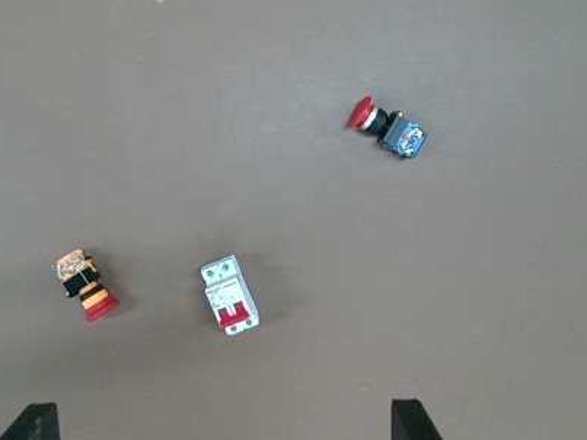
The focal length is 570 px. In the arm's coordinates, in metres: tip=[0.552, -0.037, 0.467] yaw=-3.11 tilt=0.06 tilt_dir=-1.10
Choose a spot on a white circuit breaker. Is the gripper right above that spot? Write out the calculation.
White circuit breaker: pixel (227, 292)
Spot straight below the gripper: (259, 232)
Error right in the picture ≈ -0.031 m
Error up in the picture ≈ -0.053 m
Picture right, in the arm's axes = (cos(yaw), sin(yaw)) = (cos(-3.11), sin(-3.11)) = (-1.000, -0.032)
Picture up, in the arm's axes = (-sin(yaw), cos(yaw)) = (0.032, -1.000)
Move = error right × picture right + error up × picture up = -0.031 × (-1.000, -0.032) + (-0.053) × (0.032, -1.000) = (0.029, 0.054) m
Target = tip + move = (0.552, -0.037) + (0.029, 0.054) = (0.581, 0.017) m
Distance to move = √(0.029² + 0.054²) = 0.061 m
Lined up (within 0.02 m)? 0.061 ≥ 0.02, so no
